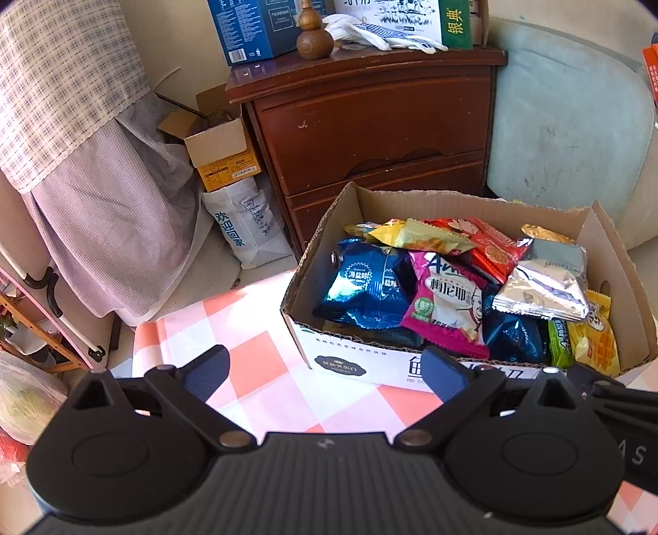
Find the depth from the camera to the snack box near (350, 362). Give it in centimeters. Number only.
22.3
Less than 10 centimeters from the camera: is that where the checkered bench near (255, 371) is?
no
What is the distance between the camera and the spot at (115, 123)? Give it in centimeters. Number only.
38.9
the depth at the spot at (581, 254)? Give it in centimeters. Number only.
17.9
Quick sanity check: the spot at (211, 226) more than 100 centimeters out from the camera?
no
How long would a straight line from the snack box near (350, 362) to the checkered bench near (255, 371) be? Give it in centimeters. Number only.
10.1
